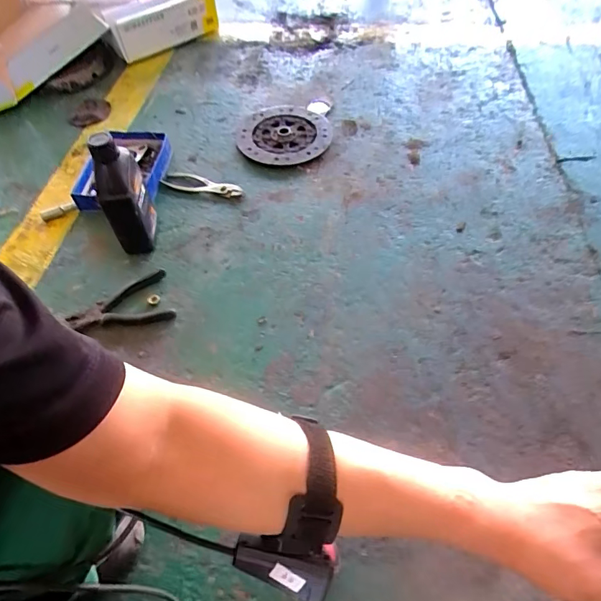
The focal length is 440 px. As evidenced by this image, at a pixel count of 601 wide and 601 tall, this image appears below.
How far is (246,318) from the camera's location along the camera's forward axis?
77.4 centimetres

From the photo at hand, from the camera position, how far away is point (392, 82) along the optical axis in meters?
1.27

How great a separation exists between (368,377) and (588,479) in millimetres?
409

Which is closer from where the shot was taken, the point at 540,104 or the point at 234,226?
the point at 234,226

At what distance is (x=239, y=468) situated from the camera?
0.28 meters

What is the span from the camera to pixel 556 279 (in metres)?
0.82

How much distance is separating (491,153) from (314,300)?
591 millimetres

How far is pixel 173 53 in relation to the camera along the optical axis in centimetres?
122.1

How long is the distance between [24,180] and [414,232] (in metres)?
0.90

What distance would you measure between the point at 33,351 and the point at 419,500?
9.70 inches

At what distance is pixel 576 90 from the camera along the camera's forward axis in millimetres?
1174

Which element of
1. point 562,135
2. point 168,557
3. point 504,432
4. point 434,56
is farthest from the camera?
point 434,56

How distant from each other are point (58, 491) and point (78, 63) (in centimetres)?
129.7

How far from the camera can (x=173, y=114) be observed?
1.11m

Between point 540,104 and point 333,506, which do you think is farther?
point 540,104

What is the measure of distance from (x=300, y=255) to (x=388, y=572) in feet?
1.77

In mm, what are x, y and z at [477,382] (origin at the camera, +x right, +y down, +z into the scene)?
(284, 132, 707)

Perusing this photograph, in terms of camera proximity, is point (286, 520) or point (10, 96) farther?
point (10, 96)

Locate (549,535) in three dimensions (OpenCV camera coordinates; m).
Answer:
(0.157, 0.149, 0.280)

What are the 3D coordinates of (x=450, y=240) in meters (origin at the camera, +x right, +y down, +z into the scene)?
(0.298, -0.120, 0.879)

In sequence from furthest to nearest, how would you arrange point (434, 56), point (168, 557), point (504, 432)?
point (434, 56), point (504, 432), point (168, 557)

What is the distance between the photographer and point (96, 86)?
1.16m

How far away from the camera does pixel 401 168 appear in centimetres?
101.1
